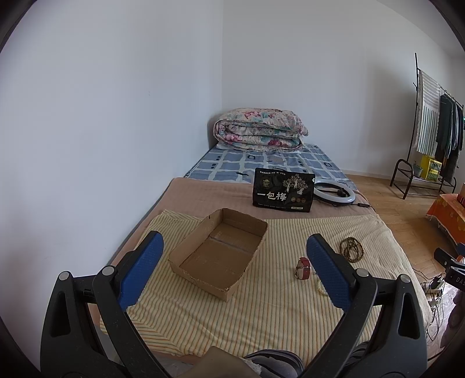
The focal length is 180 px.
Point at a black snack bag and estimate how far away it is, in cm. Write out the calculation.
Position in the image: (278, 189)
Endpoints: (253, 186), (313, 193)
Size in the image = sqrt((313 - 253)**2 + (193 - 186)**2) = 60 px
Real size ~ 23.3 cm
Distance = focal length * real size / size in the image = 180 * 23.3 / 60 = 69.9 cm
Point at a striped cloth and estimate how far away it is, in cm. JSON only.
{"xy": [273, 310], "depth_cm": 32.0}
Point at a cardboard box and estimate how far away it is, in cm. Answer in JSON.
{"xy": [214, 256], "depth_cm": 46.0}
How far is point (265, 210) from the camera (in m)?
0.668
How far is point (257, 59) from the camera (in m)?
1.456
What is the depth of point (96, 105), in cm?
32.7
